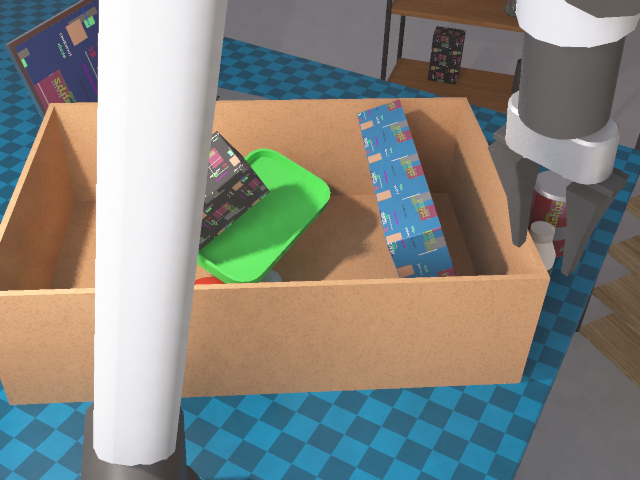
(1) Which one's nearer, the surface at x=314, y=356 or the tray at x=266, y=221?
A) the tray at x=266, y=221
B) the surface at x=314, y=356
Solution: B
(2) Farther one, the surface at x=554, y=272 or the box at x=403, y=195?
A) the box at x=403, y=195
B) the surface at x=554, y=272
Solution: B
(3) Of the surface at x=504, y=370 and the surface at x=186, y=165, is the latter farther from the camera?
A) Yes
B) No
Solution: B
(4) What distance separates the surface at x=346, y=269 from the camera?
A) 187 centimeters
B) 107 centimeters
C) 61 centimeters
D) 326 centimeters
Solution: B
